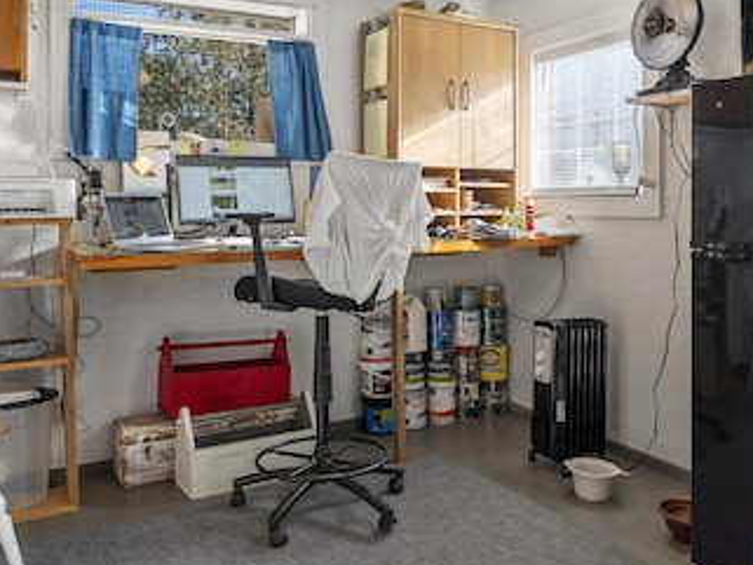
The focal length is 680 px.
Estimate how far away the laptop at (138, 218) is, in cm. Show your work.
Edge pixels: (104, 221), (170, 222)
Actual span ≈ 27.5 cm
Span in the image = √((170 − 104)² + (222 − 221)²) = 66 px
Distance from the camera = focal length × actual span / span in the image = 680 × 27.5 / 66 = 283.3 cm
